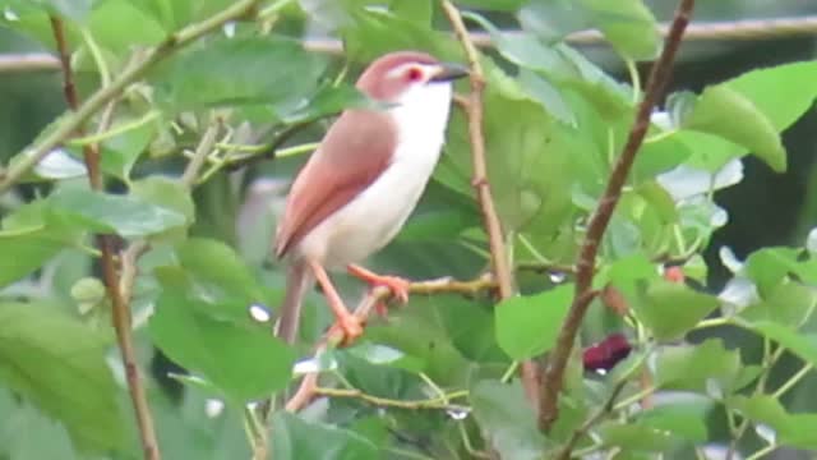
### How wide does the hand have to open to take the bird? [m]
0.05

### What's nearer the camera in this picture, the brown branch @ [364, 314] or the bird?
brown branch

